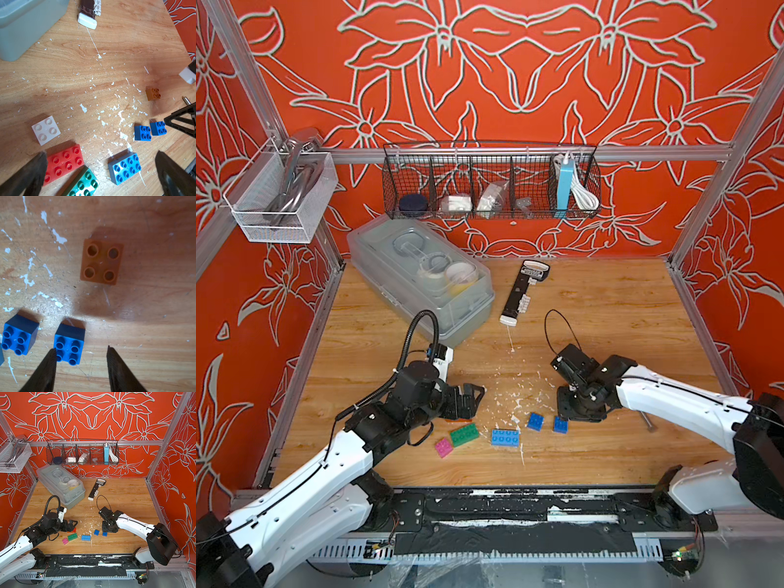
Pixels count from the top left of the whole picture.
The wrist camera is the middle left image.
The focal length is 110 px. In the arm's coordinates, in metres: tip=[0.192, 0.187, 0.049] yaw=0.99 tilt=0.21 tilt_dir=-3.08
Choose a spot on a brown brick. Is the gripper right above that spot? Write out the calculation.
Brown brick: pixel (101, 261)
Spot straight below the gripper: (86, 330)
Error right in the picture ≈ 0.013 m
Error up in the picture ≈ 0.072 m
Picture right, in the arm's axes = (cos(yaw), sin(yaw)) = (cos(0.99), sin(0.99)) = (0.549, 0.836)
Picture up, in the arm's axes = (-sin(yaw), cos(yaw)) = (-0.836, 0.549)
Move = error right * picture right + error up * picture up = 0.013 * (0.549, 0.836) + 0.072 * (-0.836, 0.549) = (-0.053, 0.050) m
Target = tip + move = (0.192, 0.187) + (-0.053, 0.050) = (0.139, 0.237) m
Distance to move = sqrt((-0.053)^2 + 0.050^2) = 0.073 m
Lined up (within 0.02 m)? 0.073 >= 0.02, so no
